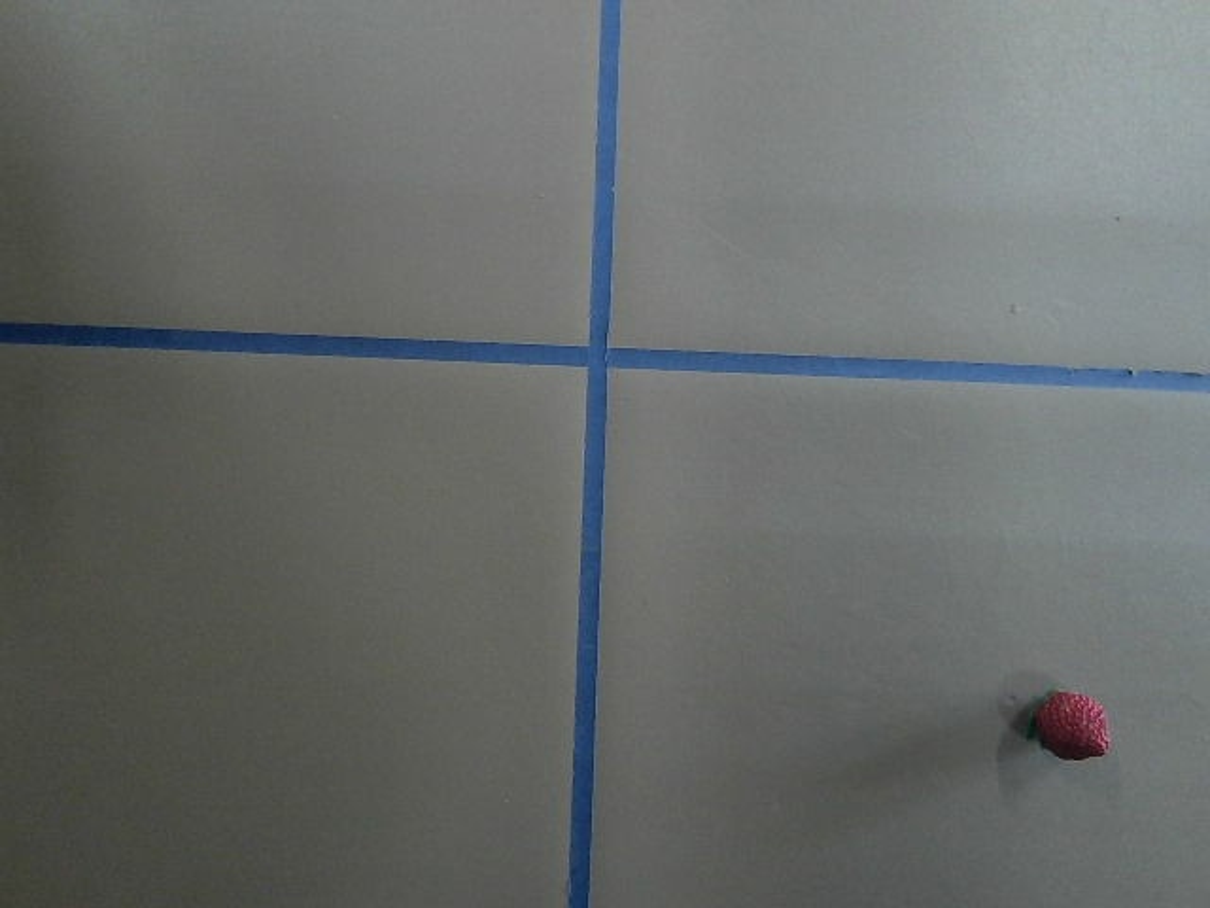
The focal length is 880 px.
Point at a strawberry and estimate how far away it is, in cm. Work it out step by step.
Position in the image: (1069, 719)
Edges: (1071, 693), (1071, 759)
Size in pixels = 759 - 693 = 66 px
Physical size ≈ 3.0 cm
Depth = focal length · physical size / size in pixels = 880 · 3.0 / 66 = 40.0 cm
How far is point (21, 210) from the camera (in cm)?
42.6
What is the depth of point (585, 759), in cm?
41.9
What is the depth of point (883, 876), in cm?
42.0
